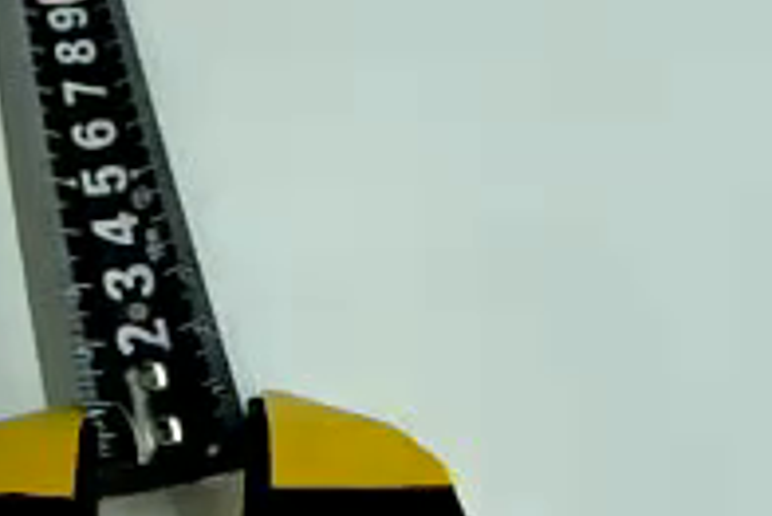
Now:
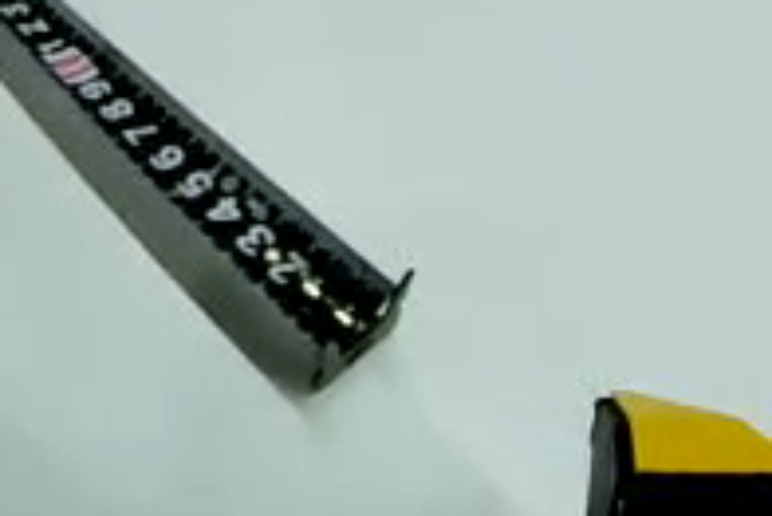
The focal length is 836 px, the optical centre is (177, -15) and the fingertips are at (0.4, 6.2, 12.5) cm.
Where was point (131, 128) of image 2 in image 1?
[77, 81]
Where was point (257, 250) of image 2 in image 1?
[125, 296]
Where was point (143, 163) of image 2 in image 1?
[61, 130]
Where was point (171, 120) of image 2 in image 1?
[125, 89]
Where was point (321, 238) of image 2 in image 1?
[199, 319]
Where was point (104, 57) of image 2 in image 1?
out of view
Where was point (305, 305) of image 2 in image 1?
[136, 393]
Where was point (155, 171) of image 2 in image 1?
[69, 146]
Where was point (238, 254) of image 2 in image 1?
[95, 292]
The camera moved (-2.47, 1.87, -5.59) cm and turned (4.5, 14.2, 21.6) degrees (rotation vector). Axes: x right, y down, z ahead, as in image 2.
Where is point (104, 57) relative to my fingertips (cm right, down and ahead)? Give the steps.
In image 1: out of view, so can't triangulate
Estimated depth ~ 21.5 cm
Right of the camera = (x - centre x) * depth / focal length = (104 - 177) * 21.5 / 836 = -1.9 cm
Down from the camera = (y - centre y) * depth / focal length = (57 - (-15)) * 21.5 / 836 = 1.9 cm
Offset = (right, down, depth) - fingertips = (-1.9, 1.9, 21.5) - (0.4, 6.2, 12.5) = (-2.3, -4.3, 9.0) cm
Would the fingertips close on that exact spot? no
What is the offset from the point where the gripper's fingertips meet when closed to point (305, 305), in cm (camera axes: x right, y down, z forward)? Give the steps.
In image 1: (136, 393)
Lens distortion: too large to triangulate
Estimated depth ~ 15.8 cm
Right of the camera ~ 2.6 cm
Down from the camera ~ 6.4 cm
Offset = (right, down, depth) - fingertips = (2.6, 6.4, 15.8) - (0.4, 6.2, 12.5) = (2.2, 0.2, 3.3) cm
Would the fingertips close on that exact spot? no
